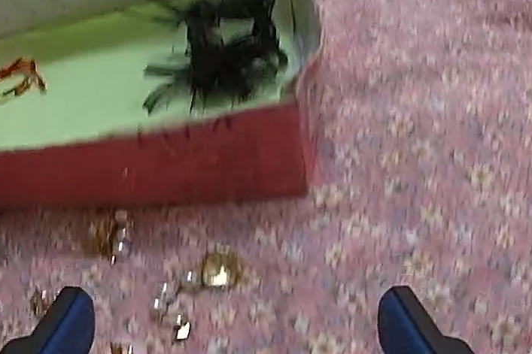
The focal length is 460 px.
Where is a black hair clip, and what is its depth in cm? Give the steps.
Position in the image: (230, 69)
Edges: (210, 0), (216, 100)
Apparent span = √((216 - 210)² + (100 - 0)²) = 100 px
True span ≈ 5.6 cm
Distance from the camera = focal length × true span / apparent span = 460 × 5.6 / 100 = 25.8 cm
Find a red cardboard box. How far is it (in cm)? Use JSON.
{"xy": [67, 4], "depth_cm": 30.2}
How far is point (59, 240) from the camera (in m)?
0.21
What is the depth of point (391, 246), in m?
0.17
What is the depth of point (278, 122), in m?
0.17
